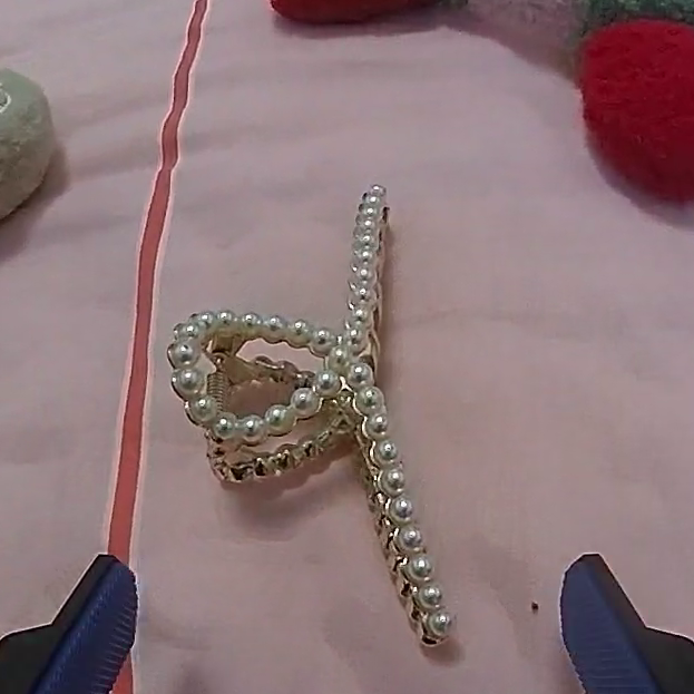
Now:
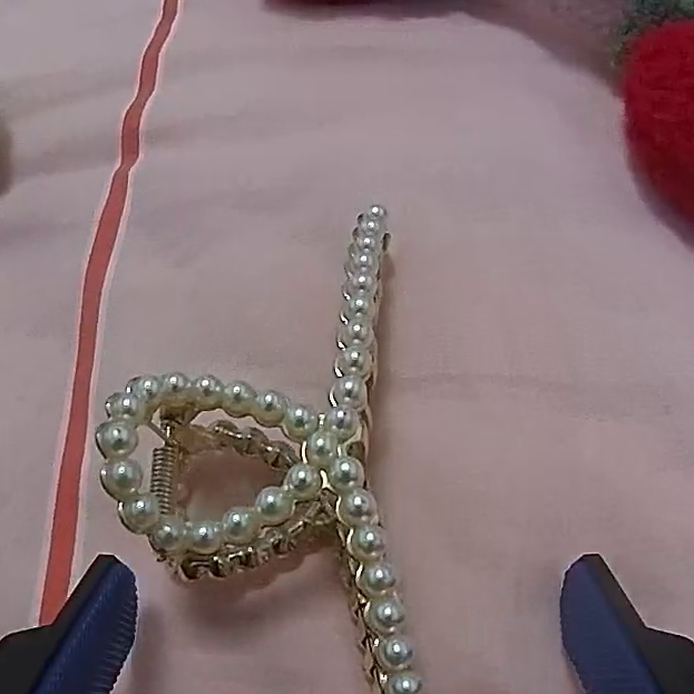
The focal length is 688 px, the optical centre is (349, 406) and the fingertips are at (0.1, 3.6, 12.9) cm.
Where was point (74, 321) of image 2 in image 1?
[132, 293]
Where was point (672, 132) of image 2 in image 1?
[616, 112]
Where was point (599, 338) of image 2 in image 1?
[565, 281]
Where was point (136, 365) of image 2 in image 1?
[193, 309]
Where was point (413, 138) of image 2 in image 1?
[407, 134]
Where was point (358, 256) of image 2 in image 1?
[363, 222]
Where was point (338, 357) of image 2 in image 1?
[350, 294]
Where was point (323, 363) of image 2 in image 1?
[340, 311]
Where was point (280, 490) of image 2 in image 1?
[310, 390]
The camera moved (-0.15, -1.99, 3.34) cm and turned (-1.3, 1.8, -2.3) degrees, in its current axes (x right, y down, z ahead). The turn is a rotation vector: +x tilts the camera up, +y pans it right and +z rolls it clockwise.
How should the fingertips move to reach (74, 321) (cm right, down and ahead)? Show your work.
Match in image 1: (132, 293)
Lens distortion: large, but it has little effect on this depth
Without the rotation = (132, 293) rotated by (1.3, -1.8, 2.3) degrees = (112, 266)
Parallax in y = 266 - 321 = -55 px
Pixels from centre = 266 - 406 = -140 px
Depth = (focal length * move down - pixels from centre * move ahead) / parallax = (688 * (-1.99) - (-140) * 3.34) / (-55) = (-1369.12 - (-467.6)) / (-55) = -901.52 / (-55) = 16.4 cm
Right of the camera ≈ -7.0 cm
Down from the camera ≈ -2.2 cm
From the fingertips = (right, down, depth) - fingertips = (-7.0, -2.2, 16.4) - (0.1, 3.6, 12.9) = (-7.1, -5.8, 3.5) cm
If I closed now, would that point be between the fingertips? no
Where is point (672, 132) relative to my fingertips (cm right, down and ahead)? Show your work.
Match in image 1: (616, 112)
Lens distortion: large, but it has little effect on this depth
Without the rotation = (616, 112) rotated by (1.3, -1.8, 2.3) degrees = (606, 108)
Parallax in x = 606 - 672 = -66 px
Pixels from centre = 606 - 349 = 257 px
Depth = (focal length * move right - pixels from centre * move ahead) / parallax = (688 * (-0.15) - 257 * 3.34) / (-66) = (-103.2 - 858.38) / (-66) = -961.58 / (-66) = 14.6 cm
Right of the camera ≈ 7.9 cm
Down from the camera ≈ -6.7 cm
From the fingertips = (right, down, depth) - fingertips = (7.9, -6.7, 14.6) - (0.1, 3.6, 12.9) = (7.8, -10.3, 1.7) cm
If I closed now, would that point be between the fingertips? no
